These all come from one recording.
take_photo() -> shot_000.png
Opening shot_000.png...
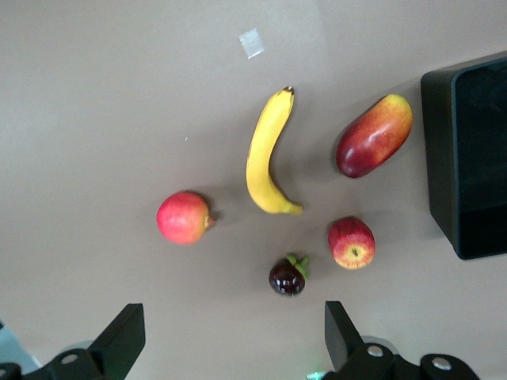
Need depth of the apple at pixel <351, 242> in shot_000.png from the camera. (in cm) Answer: 44.0 centimeters
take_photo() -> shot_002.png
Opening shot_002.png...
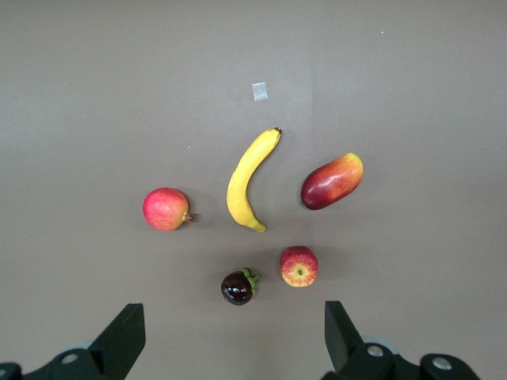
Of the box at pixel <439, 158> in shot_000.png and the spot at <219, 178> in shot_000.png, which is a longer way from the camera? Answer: The spot at <219, 178> in shot_000.png
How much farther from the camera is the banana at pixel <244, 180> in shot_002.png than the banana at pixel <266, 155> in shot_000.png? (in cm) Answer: 11.0 centimeters
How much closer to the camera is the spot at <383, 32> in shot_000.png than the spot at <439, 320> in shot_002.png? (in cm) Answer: 20.1 centimeters
